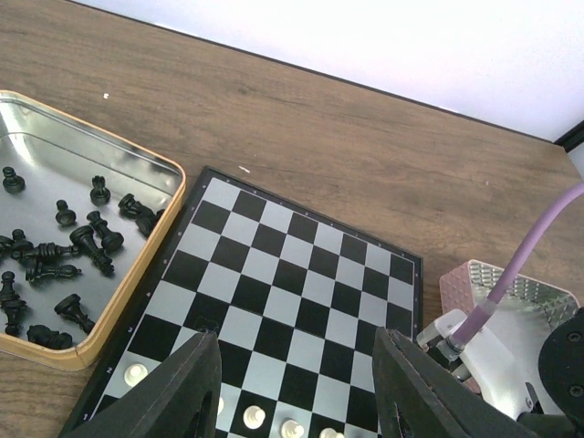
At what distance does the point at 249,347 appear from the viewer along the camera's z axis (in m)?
0.306

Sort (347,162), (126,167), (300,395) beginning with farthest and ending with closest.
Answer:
(347,162), (126,167), (300,395)

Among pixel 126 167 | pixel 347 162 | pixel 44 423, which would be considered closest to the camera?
pixel 44 423

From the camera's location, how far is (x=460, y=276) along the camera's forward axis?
41.2 centimetres

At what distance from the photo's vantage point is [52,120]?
320 millimetres

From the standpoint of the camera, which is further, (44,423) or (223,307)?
(223,307)

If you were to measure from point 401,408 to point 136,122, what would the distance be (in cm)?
42.4

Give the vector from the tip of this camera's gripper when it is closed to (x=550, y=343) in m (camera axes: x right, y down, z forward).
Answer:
(0.121, 0.023, 0.074)

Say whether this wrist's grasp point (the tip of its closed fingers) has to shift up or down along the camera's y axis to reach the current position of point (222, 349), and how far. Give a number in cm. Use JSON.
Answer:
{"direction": "down", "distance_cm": 7.1}

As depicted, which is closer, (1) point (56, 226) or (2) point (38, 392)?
(2) point (38, 392)

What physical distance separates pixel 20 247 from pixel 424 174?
510 mm

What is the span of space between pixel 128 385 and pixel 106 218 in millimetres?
155

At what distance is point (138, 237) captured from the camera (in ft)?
1.099

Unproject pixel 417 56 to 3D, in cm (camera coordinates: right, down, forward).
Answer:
(21.3, -29.0, 62.1)

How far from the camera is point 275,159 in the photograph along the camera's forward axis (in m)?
0.458

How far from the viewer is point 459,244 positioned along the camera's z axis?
499 millimetres

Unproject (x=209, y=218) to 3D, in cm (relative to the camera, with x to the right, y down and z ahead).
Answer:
(-8.7, -0.4, 35.9)

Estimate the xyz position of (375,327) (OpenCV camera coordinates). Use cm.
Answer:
(8.1, 10.6, 36.1)

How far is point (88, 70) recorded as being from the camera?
0.427 meters

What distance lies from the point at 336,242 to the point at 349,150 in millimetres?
179

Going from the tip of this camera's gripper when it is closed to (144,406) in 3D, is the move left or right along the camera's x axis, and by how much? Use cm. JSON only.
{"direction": "left", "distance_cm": 2.5}

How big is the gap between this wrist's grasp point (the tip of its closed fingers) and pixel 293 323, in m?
0.244

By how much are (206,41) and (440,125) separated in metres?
0.431

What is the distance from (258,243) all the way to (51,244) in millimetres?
179

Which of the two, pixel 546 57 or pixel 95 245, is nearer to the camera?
pixel 95 245

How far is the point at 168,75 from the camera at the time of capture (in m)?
0.471

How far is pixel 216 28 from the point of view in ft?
1.817
